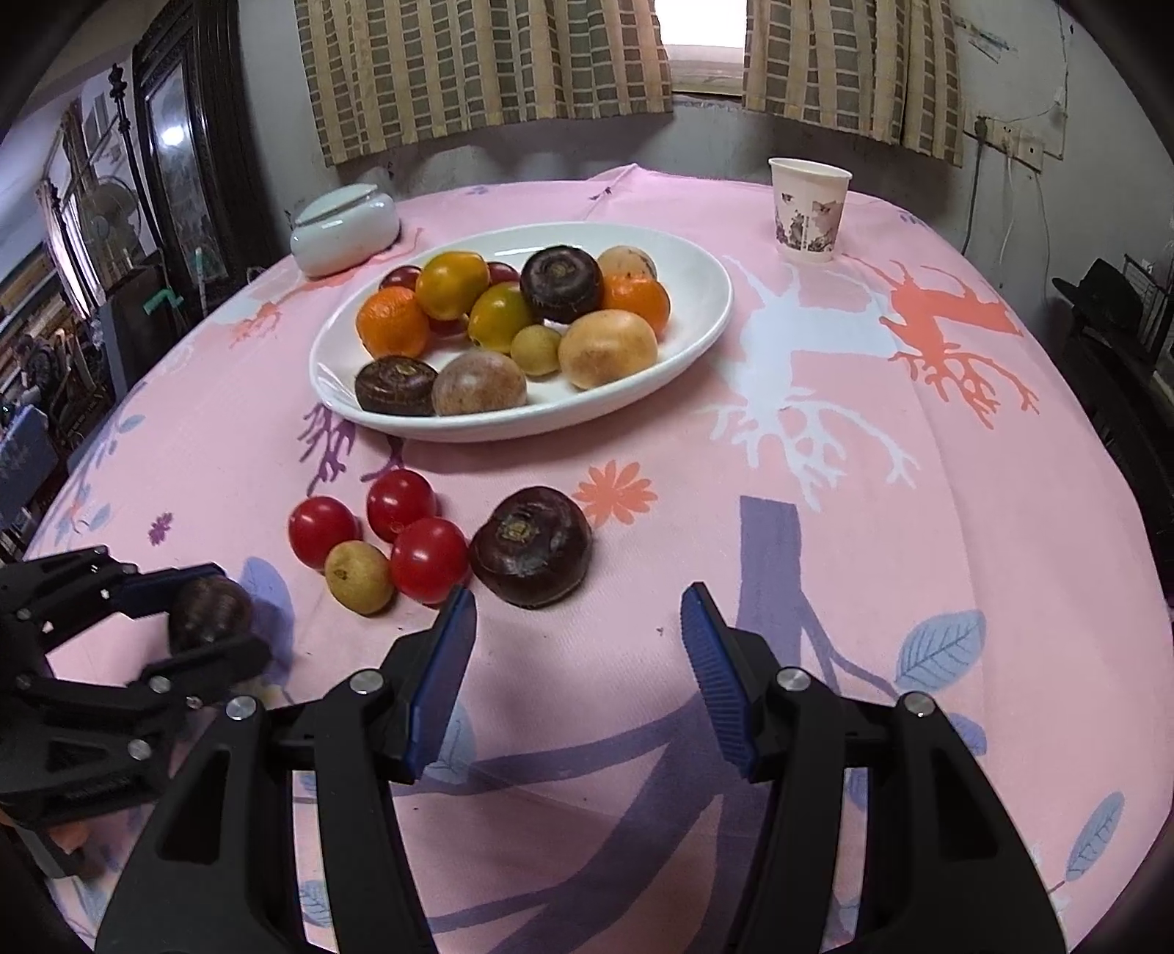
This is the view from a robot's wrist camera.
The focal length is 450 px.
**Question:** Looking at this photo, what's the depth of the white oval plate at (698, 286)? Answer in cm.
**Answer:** 24.9 centimetres

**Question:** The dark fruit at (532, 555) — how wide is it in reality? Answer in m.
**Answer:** 0.040 metres

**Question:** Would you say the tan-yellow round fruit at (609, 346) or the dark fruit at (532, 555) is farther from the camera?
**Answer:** the tan-yellow round fruit

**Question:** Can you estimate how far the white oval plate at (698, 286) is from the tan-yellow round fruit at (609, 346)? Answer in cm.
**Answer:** 10.8 centimetres

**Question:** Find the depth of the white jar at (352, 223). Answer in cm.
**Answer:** 38.6 centimetres

